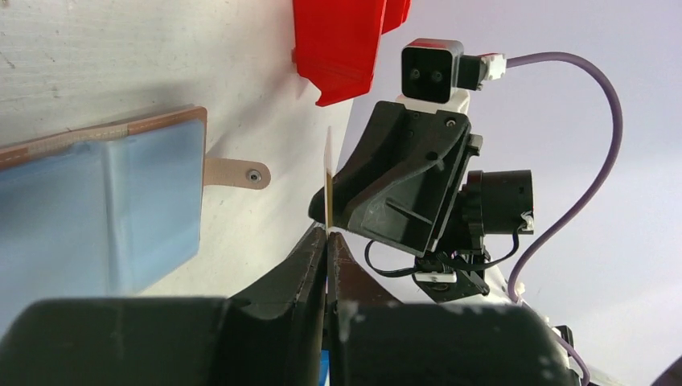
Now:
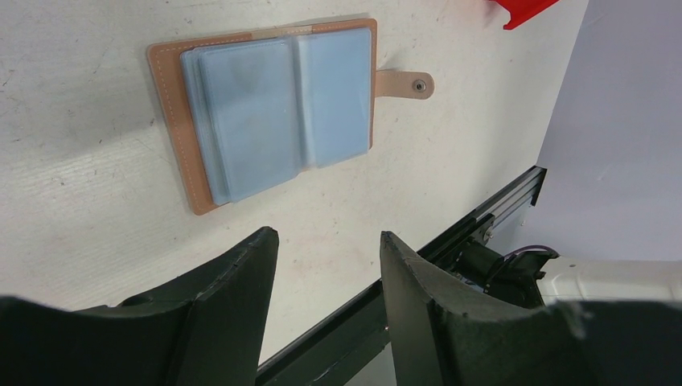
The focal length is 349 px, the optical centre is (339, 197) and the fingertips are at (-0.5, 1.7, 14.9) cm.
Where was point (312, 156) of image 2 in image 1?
[127, 284]
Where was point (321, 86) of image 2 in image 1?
[140, 198]
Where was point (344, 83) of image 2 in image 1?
[172, 187]
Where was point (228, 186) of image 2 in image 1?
out of view
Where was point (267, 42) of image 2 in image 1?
[64, 160]
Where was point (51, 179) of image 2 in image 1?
out of view
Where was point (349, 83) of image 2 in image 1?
[177, 186]
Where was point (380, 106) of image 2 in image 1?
[207, 194]
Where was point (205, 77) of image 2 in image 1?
out of view
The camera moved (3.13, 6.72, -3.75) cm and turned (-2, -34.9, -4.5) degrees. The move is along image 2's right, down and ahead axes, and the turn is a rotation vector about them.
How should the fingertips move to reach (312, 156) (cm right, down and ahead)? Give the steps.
Match in image 1: (127, 284)
Lens distortion: small
Without the rotation = (127, 284) rotated by (2, 34.9, 4.5) degrees = (357, 253)
Disparity in y = 253 - 156 = 97 px
Pixels from centre = 253 - 197 = 56 px
Depth = (focal length × move down - pixels from centre × move ahead) / disparity = (349 × 6.72 - 56 × (-3.75)) / 97 = (2345.28 - (-210)) / 97 = 2555.28 / 97 = 26.3 cm
Right of the camera = (x - centre x) × depth / focal length = (312 - 339) × 26.3 / 349 = -2.0 cm
Down from the camera = (y - centre y) × depth / focal length = (156 - 197) × 26.3 / 349 = -3.1 cm
Offset = (right, down, depth) - fingertips = (-2.0, -3.1, 26.3) - (-0.5, 1.7, 14.9) = (-1.5, -4.8, 11.4) cm
Would the fingertips close on that exact spot? no
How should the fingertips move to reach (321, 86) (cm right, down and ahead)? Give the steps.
Match in image 1: (140, 198)
Lens distortion: small
Without the rotation = (140, 198) rotated by (2, 34.9, 4.5) degrees = (371, 180)
Disparity in y = 180 - 86 = 94 px
Pixels from centre = 180 - 197 = -17 px
Depth = (focal length × move down - pixels from centre × move ahead) / disparity = (349 × 6.72 - (-17) × (-3.75)) / 94 = (2345.28 - 63.75) / 94 = 2281.53 / 94 = 24.3 cm
Right of the camera = (x - centre x) × depth / focal length = (321 - 339) × 24.3 / 349 = -1.3 cm
Down from the camera = (y - centre y) × depth / focal length = (86 - 197) × 24.3 / 349 = -7.7 cm
Offset = (right, down, depth) - fingertips = (-1.3, -7.7, 24.3) - (-0.5, 1.7, 14.9) = (-0.8, -9.4, 9.4) cm
Would the fingertips close on that exact spot? no
